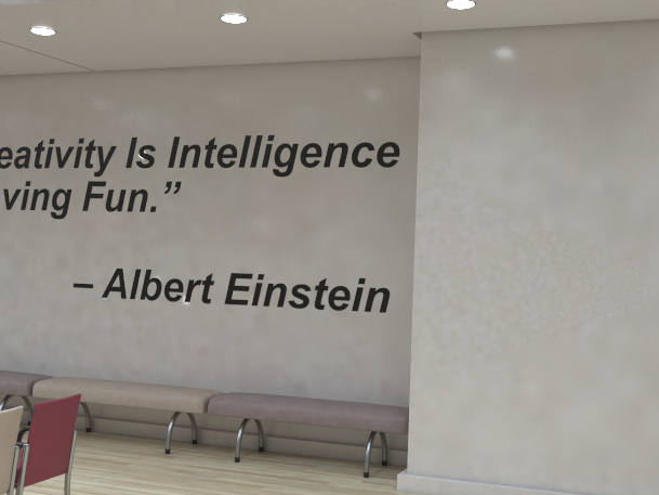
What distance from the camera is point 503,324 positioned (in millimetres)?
7107

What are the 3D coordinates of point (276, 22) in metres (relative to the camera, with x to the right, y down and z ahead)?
(-0.39, -1.65, 7.13)

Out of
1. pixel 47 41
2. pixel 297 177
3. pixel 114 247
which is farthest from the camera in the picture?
pixel 114 247

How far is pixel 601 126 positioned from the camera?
6.88 m

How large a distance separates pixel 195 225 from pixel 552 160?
3.54 meters

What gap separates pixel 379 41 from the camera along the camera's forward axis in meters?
7.68

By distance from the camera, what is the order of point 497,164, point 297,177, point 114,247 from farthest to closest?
point 114,247 > point 297,177 > point 497,164

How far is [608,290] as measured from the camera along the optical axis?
6842mm

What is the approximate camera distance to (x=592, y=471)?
6859mm

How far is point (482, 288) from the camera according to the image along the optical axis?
7169mm

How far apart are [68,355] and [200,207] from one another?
6.79 feet

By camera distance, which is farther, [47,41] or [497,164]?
[47,41]

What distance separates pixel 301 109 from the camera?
8.64 meters

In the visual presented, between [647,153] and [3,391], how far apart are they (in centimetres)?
614

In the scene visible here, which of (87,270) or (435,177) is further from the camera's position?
(87,270)

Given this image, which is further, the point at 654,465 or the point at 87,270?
the point at 87,270

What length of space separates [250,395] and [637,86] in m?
4.06

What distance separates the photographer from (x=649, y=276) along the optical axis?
6.74 metres

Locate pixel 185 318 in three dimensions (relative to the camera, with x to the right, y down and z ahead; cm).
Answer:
(-136, 67, 903)

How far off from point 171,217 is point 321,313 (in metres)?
1.77

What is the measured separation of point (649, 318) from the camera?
6.74m

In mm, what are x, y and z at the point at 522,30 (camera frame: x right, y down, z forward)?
(1411, -1583, 7096)

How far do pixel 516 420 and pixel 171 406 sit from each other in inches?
122
